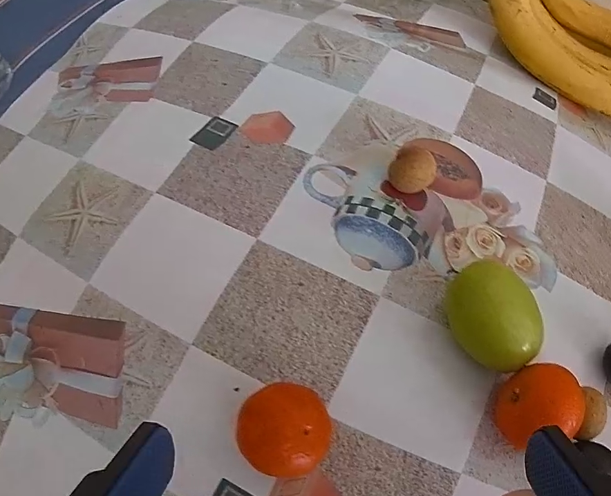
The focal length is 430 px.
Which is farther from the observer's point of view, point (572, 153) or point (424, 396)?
point (572, 153)

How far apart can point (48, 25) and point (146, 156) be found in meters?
0.261

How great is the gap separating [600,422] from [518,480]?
0.046 m

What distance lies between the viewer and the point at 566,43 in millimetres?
281

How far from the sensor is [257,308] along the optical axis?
0.626 feet

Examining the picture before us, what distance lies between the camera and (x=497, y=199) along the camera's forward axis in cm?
22.7

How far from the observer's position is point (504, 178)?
234 millimetres

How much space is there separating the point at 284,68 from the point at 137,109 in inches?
3.96

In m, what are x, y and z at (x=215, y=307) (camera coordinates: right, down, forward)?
(-0.041, 0.027, 0.190)

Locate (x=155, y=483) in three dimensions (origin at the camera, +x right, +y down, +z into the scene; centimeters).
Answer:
(-3.9, 5.6, 8.8)

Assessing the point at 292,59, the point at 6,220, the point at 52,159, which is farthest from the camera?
the point at 292,59

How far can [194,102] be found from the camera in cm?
25.6

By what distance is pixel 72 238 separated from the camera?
207 mm

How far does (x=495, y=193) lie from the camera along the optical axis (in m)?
0.229

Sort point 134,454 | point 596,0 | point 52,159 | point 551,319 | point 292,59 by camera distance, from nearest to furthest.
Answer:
point 134,454
point 551,319
point 52,159
point 292,59
point 596,0

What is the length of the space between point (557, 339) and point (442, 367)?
2.65 inches

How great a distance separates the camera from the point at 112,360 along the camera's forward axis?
0.176m

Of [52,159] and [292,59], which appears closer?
[52,159]

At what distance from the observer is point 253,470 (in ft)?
0.509

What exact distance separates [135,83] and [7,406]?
0.715 feet

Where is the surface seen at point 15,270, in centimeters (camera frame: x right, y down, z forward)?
(-16.2, 0.7, 19.7)

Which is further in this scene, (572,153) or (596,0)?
(596,0)

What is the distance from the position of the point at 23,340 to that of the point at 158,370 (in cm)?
7.9
